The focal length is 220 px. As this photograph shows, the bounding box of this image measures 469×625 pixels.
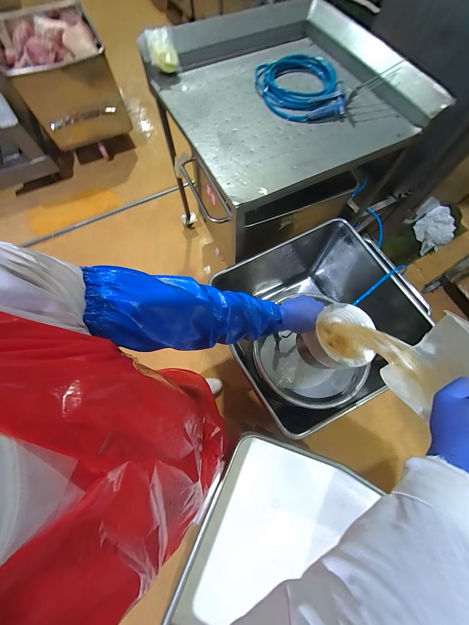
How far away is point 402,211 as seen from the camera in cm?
128.1

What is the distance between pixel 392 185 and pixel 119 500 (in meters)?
1.69

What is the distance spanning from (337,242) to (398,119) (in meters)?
0.48

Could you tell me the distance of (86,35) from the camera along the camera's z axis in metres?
1.40

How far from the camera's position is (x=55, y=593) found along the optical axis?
0.442 ft

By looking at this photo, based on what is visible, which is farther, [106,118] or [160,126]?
[160,126]

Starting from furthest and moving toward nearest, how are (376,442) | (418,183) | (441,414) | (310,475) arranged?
1. (376,442)
2. (418,183)
3. (310,475)
4. (441,414)

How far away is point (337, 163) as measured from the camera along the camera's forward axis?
759 mm

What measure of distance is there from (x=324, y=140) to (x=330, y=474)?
1.25 metres

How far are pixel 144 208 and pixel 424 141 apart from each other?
1.81 meters

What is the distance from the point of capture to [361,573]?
20.1 cm

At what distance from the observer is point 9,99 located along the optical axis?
1.40m

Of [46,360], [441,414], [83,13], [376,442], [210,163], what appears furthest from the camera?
[83,13]

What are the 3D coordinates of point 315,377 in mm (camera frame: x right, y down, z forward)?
(281, 225, 764)

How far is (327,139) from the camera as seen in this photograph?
803 mm

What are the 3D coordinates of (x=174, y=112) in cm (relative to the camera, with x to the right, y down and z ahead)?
(-22.7, -75.5, 82.8)

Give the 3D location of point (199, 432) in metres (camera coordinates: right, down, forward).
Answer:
(-0.065, 0.223, 0.410)

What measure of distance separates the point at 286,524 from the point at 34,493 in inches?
37.43

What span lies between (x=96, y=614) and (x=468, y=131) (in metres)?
1.57

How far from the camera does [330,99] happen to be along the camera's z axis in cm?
83.1

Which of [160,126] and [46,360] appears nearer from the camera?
[46,360]

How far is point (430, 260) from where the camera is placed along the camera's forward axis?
160.3 cm

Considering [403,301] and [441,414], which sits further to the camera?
[403,301]
